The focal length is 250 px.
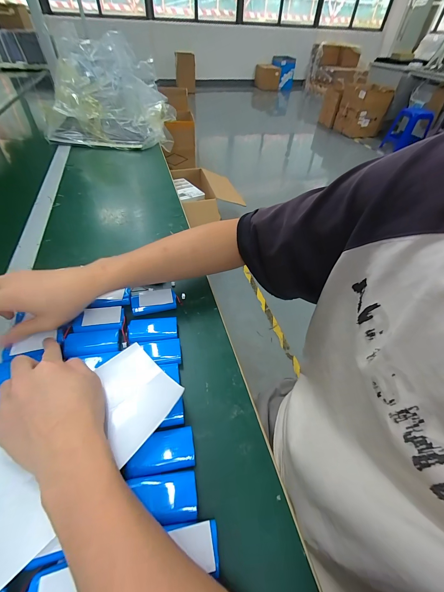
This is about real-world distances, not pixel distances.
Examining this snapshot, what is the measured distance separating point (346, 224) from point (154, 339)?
0.917ft

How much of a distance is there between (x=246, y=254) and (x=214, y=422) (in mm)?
228

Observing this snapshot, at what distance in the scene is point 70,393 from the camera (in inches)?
9.48

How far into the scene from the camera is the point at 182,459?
0.866ft

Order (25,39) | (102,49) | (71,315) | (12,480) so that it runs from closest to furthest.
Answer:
1. (12,480)
2. (71,315)
3. (102,49)
4. (25,39)

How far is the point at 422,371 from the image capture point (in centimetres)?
20.4

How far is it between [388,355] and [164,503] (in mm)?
243

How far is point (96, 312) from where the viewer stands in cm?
36.7

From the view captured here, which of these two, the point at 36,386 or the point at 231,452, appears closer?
the point at 36,386

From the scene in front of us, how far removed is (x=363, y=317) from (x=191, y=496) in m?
0.245

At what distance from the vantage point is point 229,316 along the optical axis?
4.260 ft

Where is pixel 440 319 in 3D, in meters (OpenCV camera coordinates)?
(0.158, 0.017, 0.187)

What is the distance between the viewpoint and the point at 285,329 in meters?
1.238

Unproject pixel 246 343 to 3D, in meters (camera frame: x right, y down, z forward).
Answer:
(0.116, 0.223, 1.222)

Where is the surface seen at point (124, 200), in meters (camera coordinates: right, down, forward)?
(-0.246, -0.241, 0.626)

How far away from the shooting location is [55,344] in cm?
31.5

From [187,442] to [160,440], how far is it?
28 millimetres

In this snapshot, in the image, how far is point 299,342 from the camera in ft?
3.894

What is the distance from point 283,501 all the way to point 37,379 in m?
0.268

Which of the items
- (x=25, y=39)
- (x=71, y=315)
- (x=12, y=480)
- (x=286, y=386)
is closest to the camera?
(x=12, y=480)

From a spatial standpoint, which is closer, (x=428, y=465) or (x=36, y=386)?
(x=428, y=465)

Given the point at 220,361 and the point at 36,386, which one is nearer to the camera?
the point at 36,386

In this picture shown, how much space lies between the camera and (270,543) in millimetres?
237
